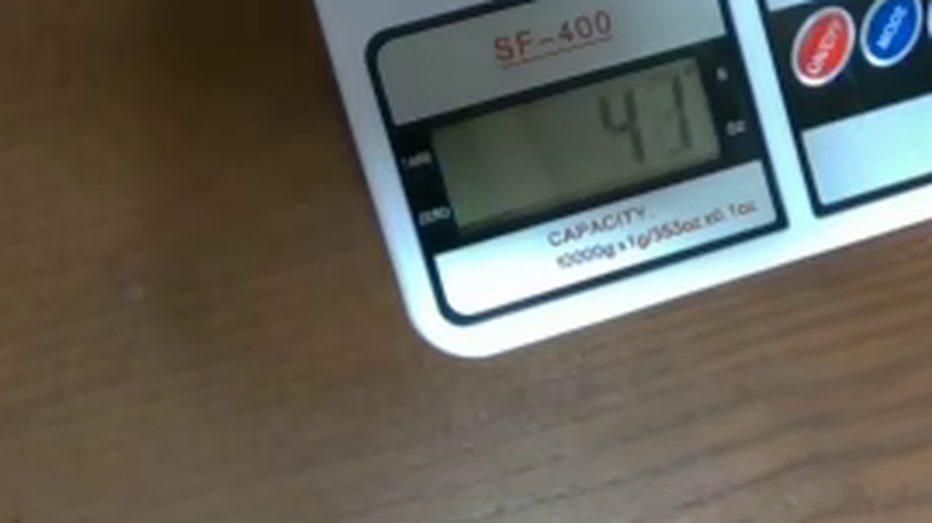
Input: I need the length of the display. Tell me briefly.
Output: The longest visible dimension of the display is 51 mm.
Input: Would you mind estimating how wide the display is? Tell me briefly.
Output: The display measures 20 mm across.
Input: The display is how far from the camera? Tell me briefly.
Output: The camera is separated from the display by 208 mm.
